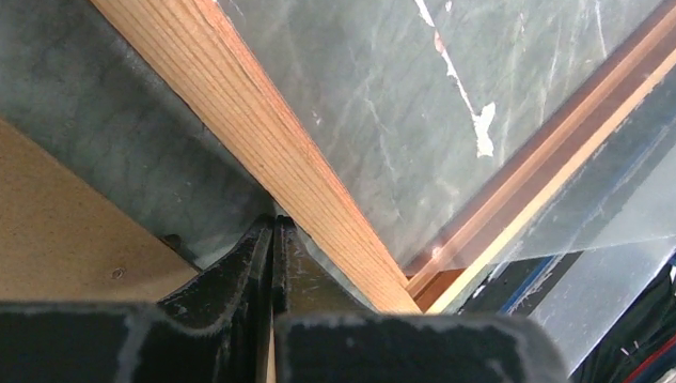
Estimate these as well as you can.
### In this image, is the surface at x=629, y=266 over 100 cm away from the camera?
No

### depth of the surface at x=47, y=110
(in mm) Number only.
92

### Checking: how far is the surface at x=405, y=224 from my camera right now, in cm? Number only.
20.9

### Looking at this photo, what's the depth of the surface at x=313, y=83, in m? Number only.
0.135

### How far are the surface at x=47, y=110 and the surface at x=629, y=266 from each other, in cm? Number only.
63.6

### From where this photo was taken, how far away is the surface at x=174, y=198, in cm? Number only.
12.5

